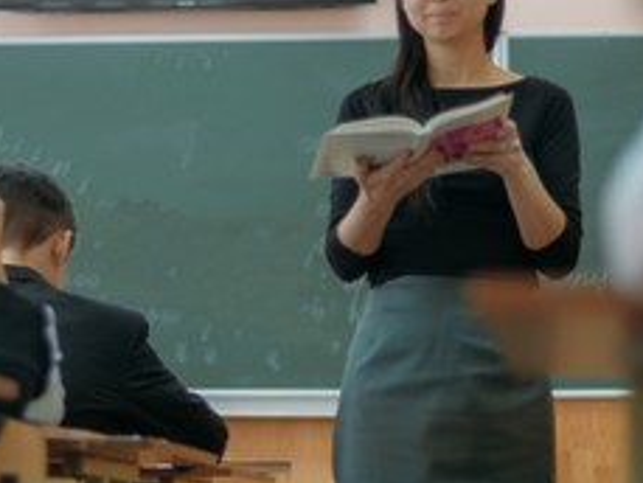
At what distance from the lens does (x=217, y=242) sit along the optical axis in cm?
548

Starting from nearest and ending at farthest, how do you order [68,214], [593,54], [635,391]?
[635,391], [68,214], [593,54]

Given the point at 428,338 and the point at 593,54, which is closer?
the point at 428,338

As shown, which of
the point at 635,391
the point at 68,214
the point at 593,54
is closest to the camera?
the point at 635,391

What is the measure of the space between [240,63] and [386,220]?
2645 mm

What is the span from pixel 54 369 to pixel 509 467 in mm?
614

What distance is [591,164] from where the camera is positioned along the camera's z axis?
17.7 ft

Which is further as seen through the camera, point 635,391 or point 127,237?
point 127,237

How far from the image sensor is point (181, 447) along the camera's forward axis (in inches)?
140

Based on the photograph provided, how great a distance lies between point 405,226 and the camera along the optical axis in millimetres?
2961

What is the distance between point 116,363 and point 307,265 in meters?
1.71

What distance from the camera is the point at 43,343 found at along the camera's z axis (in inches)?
117

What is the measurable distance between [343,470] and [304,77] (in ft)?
8.43

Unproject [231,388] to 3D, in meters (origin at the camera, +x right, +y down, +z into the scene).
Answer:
(-0.21, 0.34, 5.44)

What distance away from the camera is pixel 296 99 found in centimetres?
547

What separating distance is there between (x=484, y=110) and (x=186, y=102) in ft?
9.78

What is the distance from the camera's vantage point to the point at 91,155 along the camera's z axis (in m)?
5.53

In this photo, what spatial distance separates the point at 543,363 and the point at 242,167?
12.1ft

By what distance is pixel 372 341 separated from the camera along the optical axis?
299cm

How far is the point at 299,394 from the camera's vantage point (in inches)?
213

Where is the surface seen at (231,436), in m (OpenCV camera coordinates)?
(-0.21, 0.45, 5.42)

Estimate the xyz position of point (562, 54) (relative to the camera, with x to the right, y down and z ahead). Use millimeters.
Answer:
(550, -426, 5411)

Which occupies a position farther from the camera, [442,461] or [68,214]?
[68,214]
